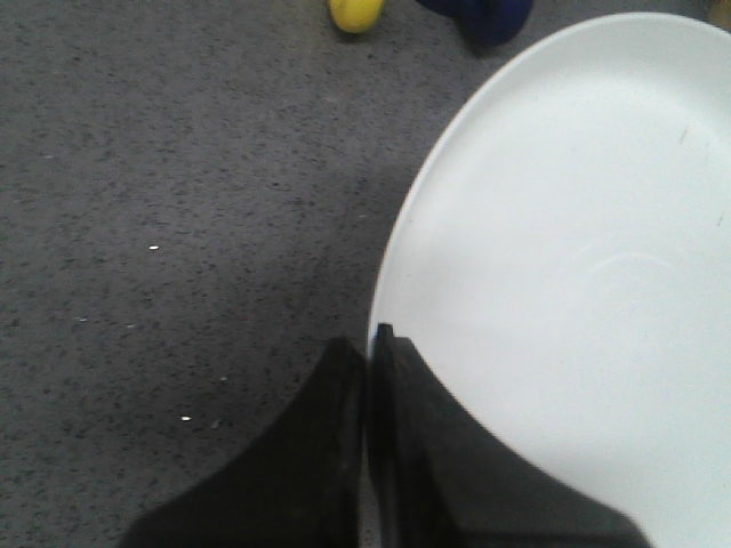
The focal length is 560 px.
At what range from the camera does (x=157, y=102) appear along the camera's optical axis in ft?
1.099

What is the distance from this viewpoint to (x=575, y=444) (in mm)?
173

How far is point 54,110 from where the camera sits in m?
0.318

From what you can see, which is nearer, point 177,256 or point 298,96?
point 177,256

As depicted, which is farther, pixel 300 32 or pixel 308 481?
pixel 300 32

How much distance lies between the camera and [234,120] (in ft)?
1.123

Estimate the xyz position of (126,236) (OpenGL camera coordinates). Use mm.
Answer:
(-128, 6, -299)

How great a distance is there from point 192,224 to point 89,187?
0.057 meters

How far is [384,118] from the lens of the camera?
0.369 metres

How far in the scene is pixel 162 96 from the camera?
13.28 inches

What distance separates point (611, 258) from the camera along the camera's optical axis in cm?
17.5

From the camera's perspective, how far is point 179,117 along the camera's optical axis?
1.098ft

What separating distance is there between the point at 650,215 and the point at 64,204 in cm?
27.7

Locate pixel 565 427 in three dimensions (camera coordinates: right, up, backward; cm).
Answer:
(6.1, -5.5, -17.2)

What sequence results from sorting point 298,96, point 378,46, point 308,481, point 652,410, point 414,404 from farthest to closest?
point 378,46 > point 298,96 > point 652,410 > point 414,404 > point 308,481

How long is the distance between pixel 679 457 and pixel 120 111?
0.319m

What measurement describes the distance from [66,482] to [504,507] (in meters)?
0.254

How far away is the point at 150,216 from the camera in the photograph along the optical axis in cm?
30.7

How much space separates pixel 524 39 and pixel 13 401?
0.400 meters

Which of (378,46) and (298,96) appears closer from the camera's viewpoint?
(298,96)

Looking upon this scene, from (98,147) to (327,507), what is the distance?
0.305 m

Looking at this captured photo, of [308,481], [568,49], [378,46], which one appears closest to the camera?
[308,481]

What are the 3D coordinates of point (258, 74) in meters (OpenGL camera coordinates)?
(-0.069, 0.111, -0.359)
